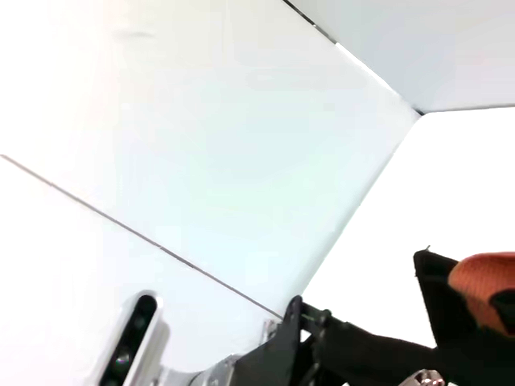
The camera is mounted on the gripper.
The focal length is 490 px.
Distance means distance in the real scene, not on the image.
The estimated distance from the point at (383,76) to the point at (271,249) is 32.0 cm.
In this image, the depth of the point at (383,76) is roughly 75.2 cm.
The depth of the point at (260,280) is 77.5 cm.
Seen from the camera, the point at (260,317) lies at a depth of 78.5 cm.
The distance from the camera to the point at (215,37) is 69.8 cm.
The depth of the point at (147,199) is 70.9 cm.
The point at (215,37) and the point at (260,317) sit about 43.6 cm from each other.
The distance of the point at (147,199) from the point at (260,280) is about 22.0 cm.
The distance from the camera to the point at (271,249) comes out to 77.3 cm.
